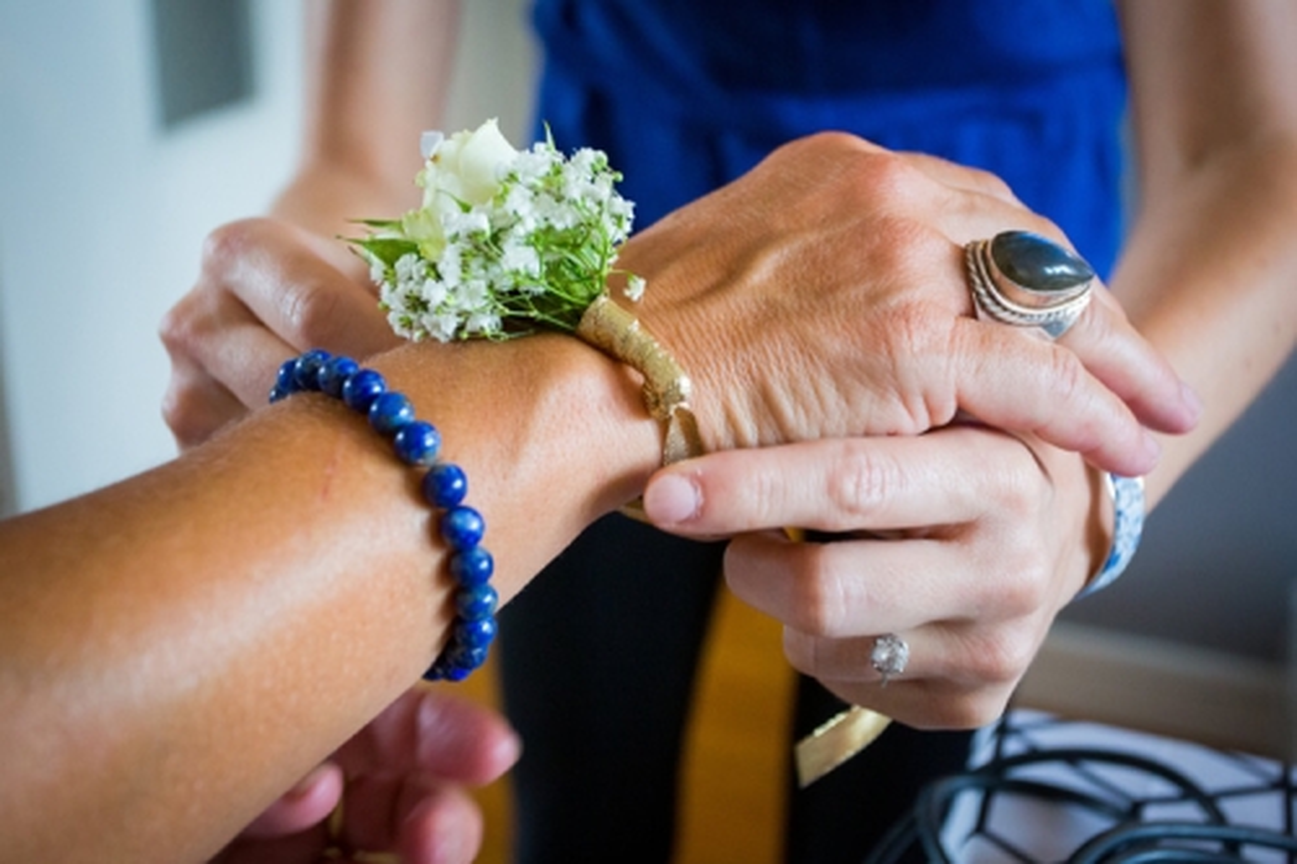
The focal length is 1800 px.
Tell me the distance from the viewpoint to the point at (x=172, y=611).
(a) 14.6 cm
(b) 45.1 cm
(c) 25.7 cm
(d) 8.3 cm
(c)
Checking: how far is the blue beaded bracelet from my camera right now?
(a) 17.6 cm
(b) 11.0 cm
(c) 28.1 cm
(c)
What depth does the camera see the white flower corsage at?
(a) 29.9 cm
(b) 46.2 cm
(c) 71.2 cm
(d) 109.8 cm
(a)
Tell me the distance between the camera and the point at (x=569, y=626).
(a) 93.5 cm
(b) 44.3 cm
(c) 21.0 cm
(b)
